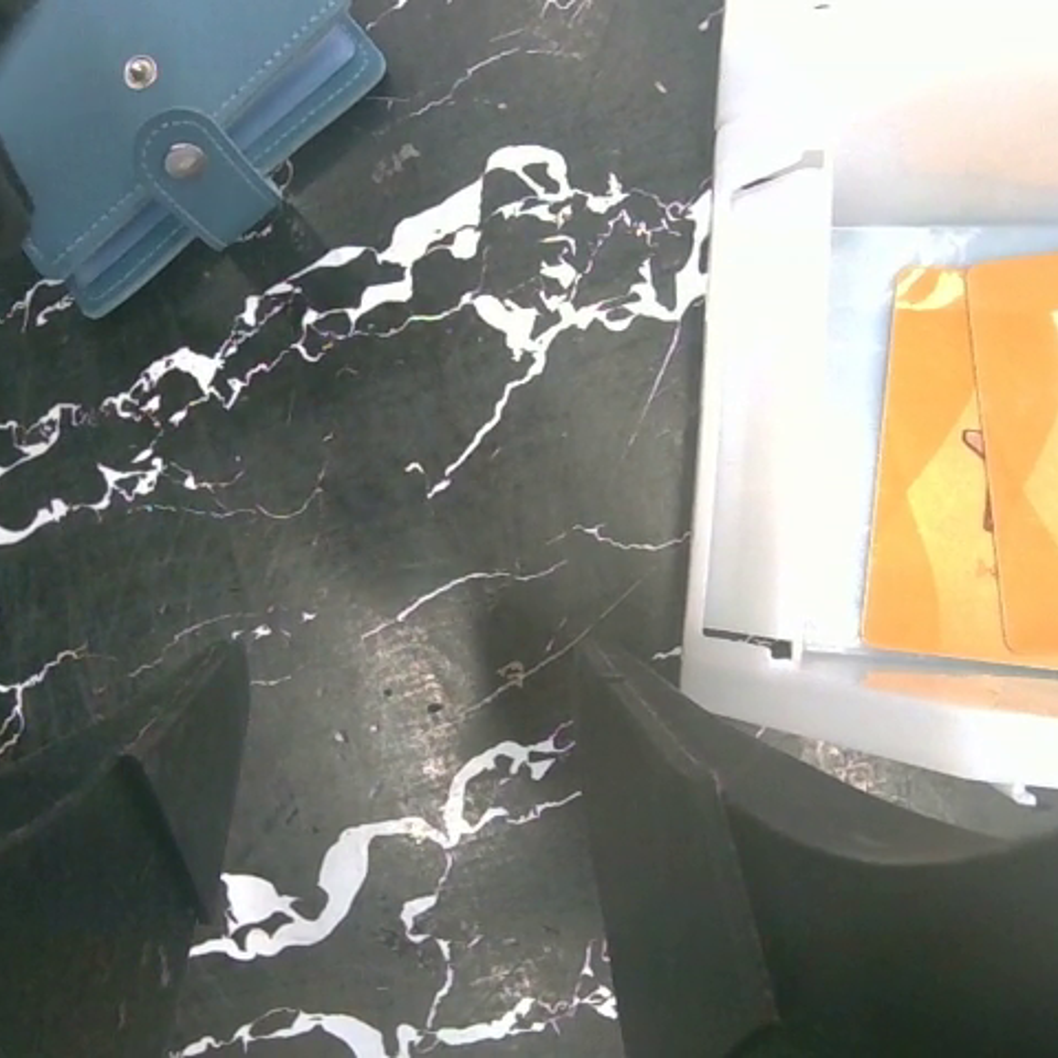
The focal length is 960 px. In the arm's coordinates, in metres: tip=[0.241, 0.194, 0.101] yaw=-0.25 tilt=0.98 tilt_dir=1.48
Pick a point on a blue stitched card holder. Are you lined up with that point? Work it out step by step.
Blue stitched card holder: at (155, 67)
Going straight down, the gripper lands at: (489, 645)
Error right in the picture ≈ -0.078 m
Error up in the picture ≈ 0.145 m
Picture right, in the arm's axes = (cos(yaw), sin(yaw)) = (cos(-0.25), sin(-0.25)) = (0.969, -0.247)
Picture up, in the arm's axes = (-sin(yaw), cos(yaw)) = (0.247, 0.969)
Move = error right × picture right + error up × picture up = -0.078 × (0.969, -0.247) + 0.145 × (0.247, 0.969) = (-0.040, 0.160) m
New position = tip + move = (0.241, 0.194) + (-0.040, 0.160) = (0.201, 0.354) m
Length of the move = √((-0.040)² + 0.160²) = 0.165 m
Lined up (within 0.02 m)? 0.165 ≥ 0.02, so no
